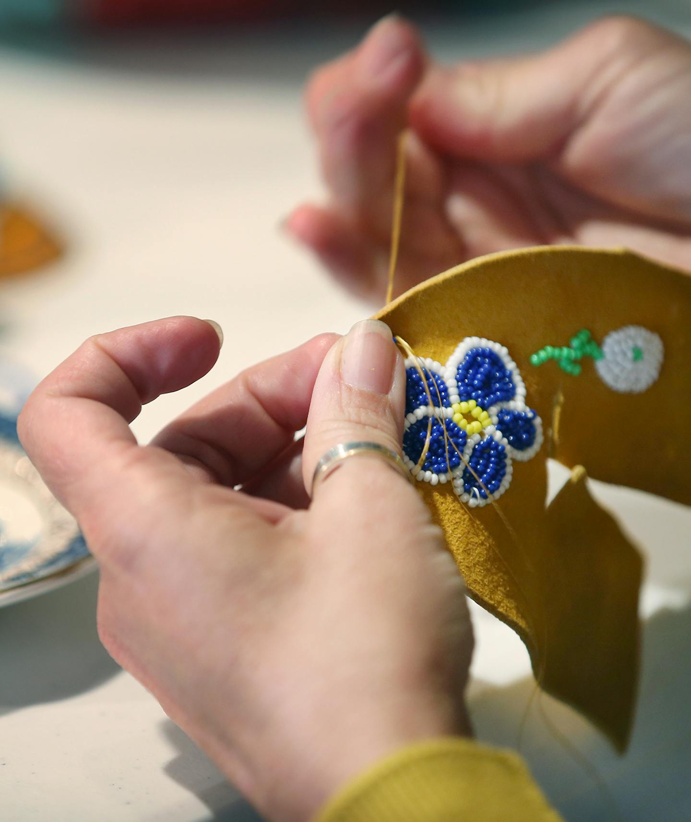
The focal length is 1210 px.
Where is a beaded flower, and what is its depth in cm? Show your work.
Pixel: (469, 421)
Edge pixels: (466, 337), (472, 506)
Size in the image = √((472 − 466)² + (506 − 337)²) = 169 px
Physical size ≈ 4.2 cm
Depth = focal length × physical size ÷ size in the image = 1210 × 4.2 ÷ 169 = 30.1 cm
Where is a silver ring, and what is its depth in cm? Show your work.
Pixel: (356, 451)
Edge pixels: (316, 464), (399, 455)
Size in the image = √((399 − 316)² + (464 − 455)²) = 83 px
Physical size ≈ 1.9 cm
Depth = focal length × physical size ÷ size in the image = 1210 × 1.9 ÷ 83 = 27.7 cm
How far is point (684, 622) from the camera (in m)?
0.372
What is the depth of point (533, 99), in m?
0.432
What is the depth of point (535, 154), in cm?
44.8
